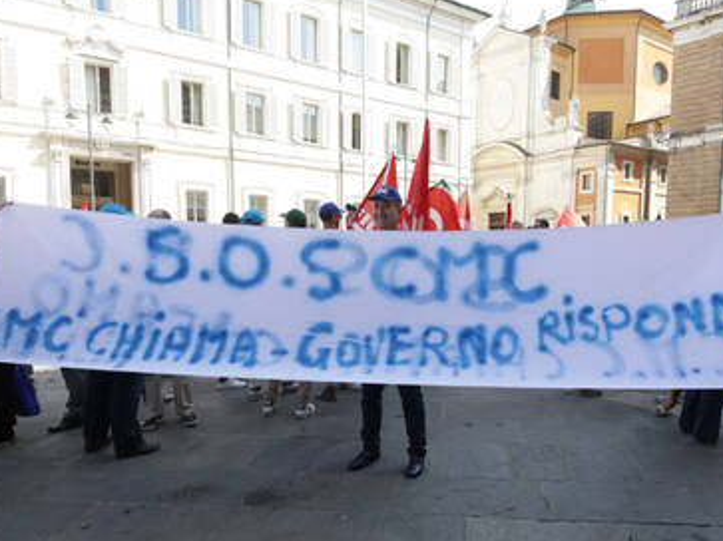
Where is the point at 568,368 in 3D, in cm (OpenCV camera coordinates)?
(119, 57, 360)

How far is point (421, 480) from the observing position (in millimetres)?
4279

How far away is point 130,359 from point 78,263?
73 cm

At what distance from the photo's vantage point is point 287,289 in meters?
4.15

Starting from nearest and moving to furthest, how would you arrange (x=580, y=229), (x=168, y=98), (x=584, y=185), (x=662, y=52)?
(x=580, y=229), (x=168, y=98), (x=584, y=185), (x=662, y=52)

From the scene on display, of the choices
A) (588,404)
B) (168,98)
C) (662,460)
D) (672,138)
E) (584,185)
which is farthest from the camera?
(584,185)

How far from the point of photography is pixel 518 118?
43.3 metres

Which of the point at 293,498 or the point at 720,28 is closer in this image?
the point at 293,498

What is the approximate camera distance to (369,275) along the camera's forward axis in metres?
4.07

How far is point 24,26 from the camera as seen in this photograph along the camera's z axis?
24.0 metres

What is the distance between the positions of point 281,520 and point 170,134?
25245 millimetres

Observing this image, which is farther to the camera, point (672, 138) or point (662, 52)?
point (662, 52)

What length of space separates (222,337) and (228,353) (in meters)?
0.12

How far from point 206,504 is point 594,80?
1920 inches

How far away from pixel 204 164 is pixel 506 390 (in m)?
23.2

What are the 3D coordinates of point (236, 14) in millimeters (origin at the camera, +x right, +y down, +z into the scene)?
(-5170, -10731, 28642)

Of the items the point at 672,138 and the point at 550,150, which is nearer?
the point at 672,138

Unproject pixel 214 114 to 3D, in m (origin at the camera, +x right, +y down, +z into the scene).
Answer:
(-6.02, -6.45, 28.12)

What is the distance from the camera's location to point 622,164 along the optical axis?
129ft

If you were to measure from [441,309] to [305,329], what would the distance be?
2.79ft

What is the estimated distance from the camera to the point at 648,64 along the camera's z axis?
1842 inches

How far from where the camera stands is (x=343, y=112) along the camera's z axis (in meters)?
31.8

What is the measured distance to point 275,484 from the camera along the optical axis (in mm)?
4298
